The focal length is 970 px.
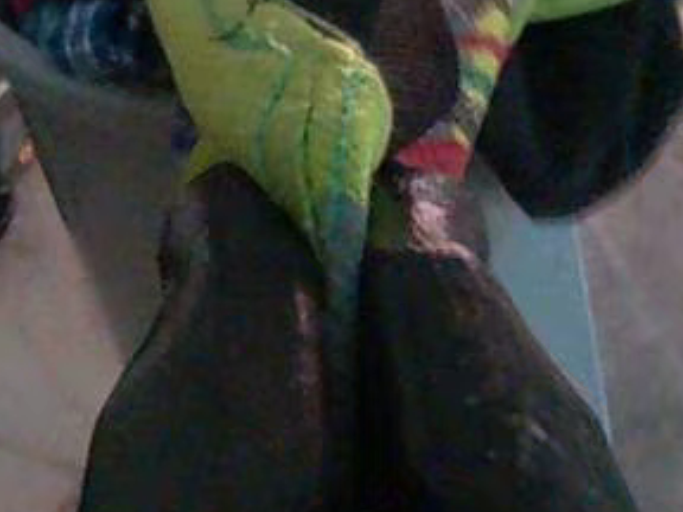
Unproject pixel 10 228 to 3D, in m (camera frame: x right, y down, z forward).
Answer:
(-0.388, -0.031, 1.108)

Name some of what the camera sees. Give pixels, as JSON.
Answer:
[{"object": "grey bin", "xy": [79, 129]}]

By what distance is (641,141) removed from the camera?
0.346m

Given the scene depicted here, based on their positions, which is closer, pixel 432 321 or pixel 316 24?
pixel 432 321

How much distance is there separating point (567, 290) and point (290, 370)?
637 mm

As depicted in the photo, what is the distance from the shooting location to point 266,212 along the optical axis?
0.239ft

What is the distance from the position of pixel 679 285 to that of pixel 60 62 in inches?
34.93

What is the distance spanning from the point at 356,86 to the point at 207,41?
2.3cm

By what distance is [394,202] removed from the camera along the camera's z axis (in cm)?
7.9

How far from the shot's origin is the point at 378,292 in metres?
0.071

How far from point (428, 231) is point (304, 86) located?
0.017m

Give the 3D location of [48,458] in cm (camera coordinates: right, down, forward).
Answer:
(-27.5, 19.0, 90.6)

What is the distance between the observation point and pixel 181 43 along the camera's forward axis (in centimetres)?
10.1

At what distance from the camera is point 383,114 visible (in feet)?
0.272

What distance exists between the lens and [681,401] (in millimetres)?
986

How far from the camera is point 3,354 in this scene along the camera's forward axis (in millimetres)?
987

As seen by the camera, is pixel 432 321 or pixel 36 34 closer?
pixel 432 321
